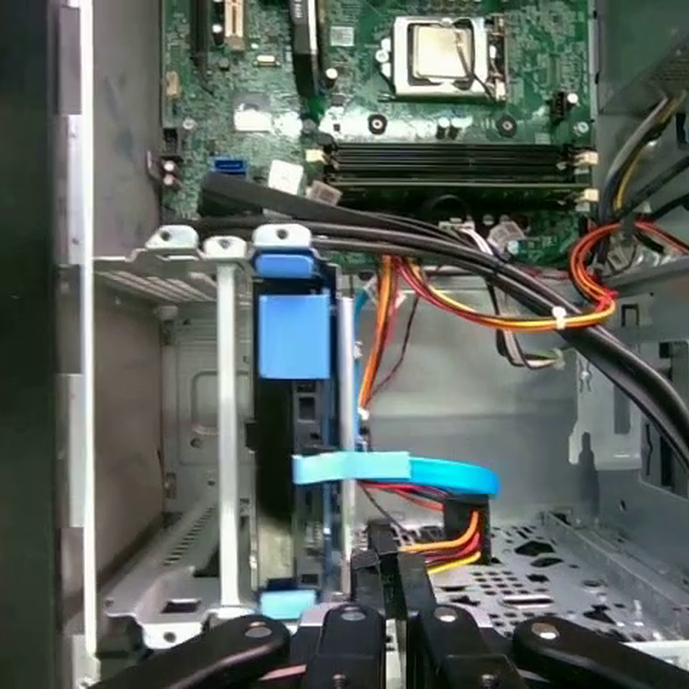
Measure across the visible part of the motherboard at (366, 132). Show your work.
Physical span ≈ 23.9 cm
Opposite edges: (164, 132), (590, 132)
Span in the image = 590 − 164 = 426 px
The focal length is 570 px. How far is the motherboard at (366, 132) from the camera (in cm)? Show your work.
Distance from the camera = focal length × physical span / span in the image = 570 × 23.9 / 426 = 32.0 cm
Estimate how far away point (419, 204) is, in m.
0.298
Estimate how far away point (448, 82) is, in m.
0.316
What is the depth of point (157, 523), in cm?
29.7
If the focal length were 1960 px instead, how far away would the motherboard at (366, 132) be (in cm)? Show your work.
Distance from the camera = focal length × physical span / span in the image = 1960 × 23.9 / 426 = 110.0 cm
